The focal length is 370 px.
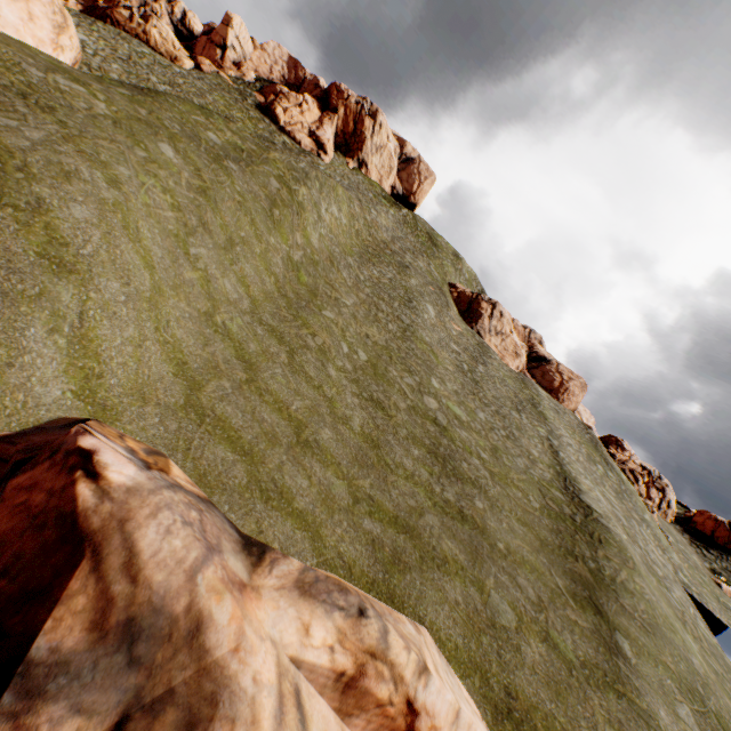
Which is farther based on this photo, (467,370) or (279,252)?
(467,370)

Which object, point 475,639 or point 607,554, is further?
point 607,554

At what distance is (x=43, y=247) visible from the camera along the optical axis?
900 centimetres

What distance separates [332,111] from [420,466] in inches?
2549

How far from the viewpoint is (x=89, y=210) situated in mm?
10703

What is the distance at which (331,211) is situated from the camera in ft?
114

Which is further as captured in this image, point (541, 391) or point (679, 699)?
point (541, 391)

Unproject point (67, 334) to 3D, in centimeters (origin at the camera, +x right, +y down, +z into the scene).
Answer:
(-709, -75, 871)

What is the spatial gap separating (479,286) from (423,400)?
57.8 meters

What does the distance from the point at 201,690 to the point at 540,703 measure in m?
11.1

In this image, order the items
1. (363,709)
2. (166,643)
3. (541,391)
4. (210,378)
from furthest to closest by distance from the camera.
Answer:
(541,391)
(210,378)
(363,709)
(166,643)

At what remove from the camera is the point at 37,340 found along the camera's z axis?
26.5ft

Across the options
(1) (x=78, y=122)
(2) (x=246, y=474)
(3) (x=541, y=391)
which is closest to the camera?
(2) (x=246, y=474)

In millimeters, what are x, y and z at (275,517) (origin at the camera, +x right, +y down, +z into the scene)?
(-2570, 4371, 10477)

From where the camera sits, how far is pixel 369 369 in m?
22.7

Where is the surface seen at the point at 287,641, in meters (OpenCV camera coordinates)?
(-1.32, 4.65, 6.16)

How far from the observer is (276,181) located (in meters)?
26.9

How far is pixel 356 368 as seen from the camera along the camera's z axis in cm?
2181

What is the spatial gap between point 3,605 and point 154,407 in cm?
635

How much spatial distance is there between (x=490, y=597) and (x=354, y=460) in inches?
275

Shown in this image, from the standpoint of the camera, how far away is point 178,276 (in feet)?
45.0

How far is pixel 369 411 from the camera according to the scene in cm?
1906

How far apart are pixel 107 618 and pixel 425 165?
81.8 meters
